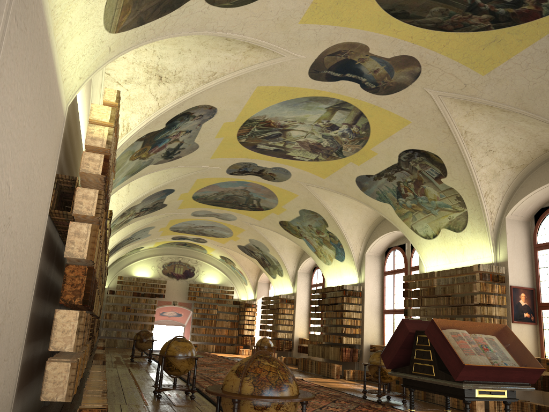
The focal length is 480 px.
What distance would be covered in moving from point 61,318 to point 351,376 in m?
15.3

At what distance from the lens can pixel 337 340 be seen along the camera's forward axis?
65.9 ft

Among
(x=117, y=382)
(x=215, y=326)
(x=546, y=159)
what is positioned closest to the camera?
(x=546, y=159)

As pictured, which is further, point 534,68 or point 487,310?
point 487,310

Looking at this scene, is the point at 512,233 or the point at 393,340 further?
the point at 512,233

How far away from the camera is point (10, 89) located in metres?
3.17

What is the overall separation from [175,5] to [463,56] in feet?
20.0

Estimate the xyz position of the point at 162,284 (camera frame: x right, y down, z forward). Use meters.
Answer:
(-8.27, 5.04, 35.00)

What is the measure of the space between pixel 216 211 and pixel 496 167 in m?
14.7

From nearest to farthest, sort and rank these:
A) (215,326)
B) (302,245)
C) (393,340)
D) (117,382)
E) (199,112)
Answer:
(393,340)
(199,112)
(117,382)
(302,245)
(215,326)

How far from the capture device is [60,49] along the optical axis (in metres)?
4.73

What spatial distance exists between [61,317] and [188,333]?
102ft

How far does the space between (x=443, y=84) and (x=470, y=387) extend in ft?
23.6

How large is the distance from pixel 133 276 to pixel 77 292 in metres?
29.8

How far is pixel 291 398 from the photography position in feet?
16.6

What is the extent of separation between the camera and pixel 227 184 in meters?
19.6

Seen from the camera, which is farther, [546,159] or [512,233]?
[512,233]

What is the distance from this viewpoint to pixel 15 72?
10.6 feet

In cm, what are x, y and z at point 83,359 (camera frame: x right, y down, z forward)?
(-316, 238, 785)

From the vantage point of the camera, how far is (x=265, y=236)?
26532 mm

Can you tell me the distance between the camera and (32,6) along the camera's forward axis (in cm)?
342

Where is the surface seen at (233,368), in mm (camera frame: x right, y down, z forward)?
(-472, 1763, 5470)

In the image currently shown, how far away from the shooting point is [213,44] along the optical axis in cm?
914
